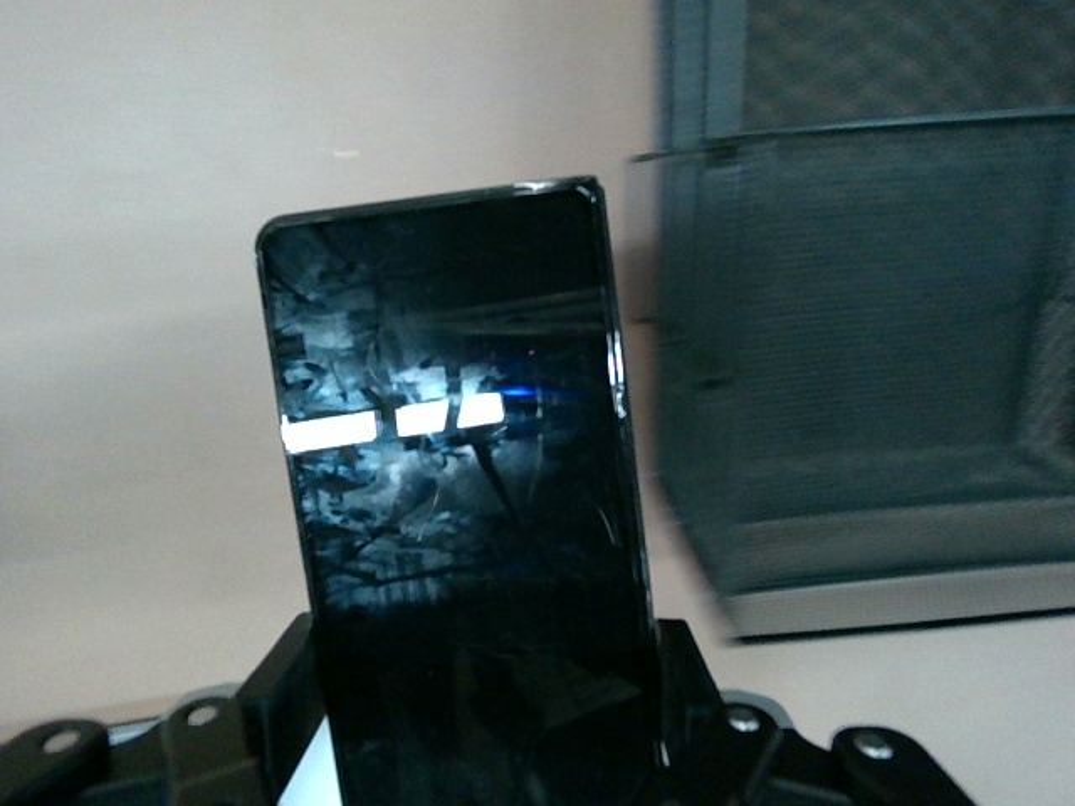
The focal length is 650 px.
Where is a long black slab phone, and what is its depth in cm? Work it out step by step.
Pixel: (454, 437)
Edges: (298, 532), (637, 487)
Span in pixels = √((637 - 298)² + (532 - 487)²) = 342 px
Real span ≈ 7.3 cm
Depth = focal length × real span / span in pixels = 650 × 7.3 / 342 = 13.9 cm
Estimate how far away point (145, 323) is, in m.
0.358
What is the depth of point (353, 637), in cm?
14.0
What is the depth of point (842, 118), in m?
0.348
